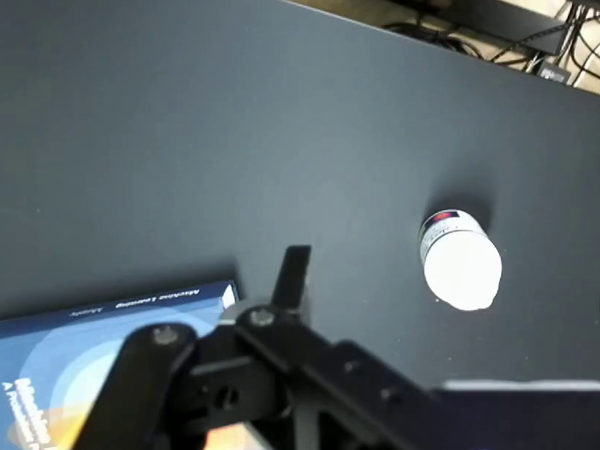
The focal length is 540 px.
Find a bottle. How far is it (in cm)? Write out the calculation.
Pixel: (461, 269)
Endpoints: (423, 267), (498, 252)
Size in the image = √((498 - 423)² + (267 - 252)²) = 76 px
Actual size ≈ 5.4 cm
Depth = focal length × actual size / size in the image = 540 × 5.4 / 76 = 38.4 cm
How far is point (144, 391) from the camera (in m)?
0.09
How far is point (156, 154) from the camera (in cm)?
45.6
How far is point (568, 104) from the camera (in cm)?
44.0
